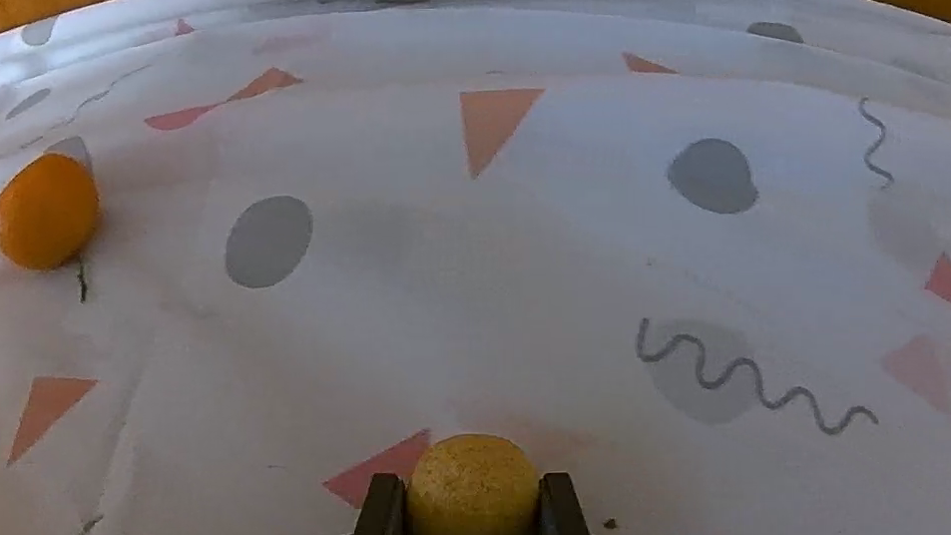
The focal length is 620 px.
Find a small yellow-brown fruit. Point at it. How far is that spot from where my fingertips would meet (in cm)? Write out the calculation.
Where the fingertips would meet: at (472, 494), depth ≈ 12.9 cm
Small yellow-brown fruit: at (473, 488), depth ≈ 10.9 cm
Forward = object depth - fingertip depth = 10.9 - 12.9 = -2.0 cm
Right of the fingertips ≈ 0.0 cm
Down from the fingertips ≈ -0.7 cm
Distance = √(forward² + right² + down²) = √((-2.0)² + 0.0² + (-0.7)²) = 2.1 cm
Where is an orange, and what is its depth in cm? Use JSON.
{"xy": [46, 214], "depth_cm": 16.0}
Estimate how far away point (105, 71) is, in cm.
26.4
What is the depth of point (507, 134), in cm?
17.8
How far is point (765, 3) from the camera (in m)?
0.253
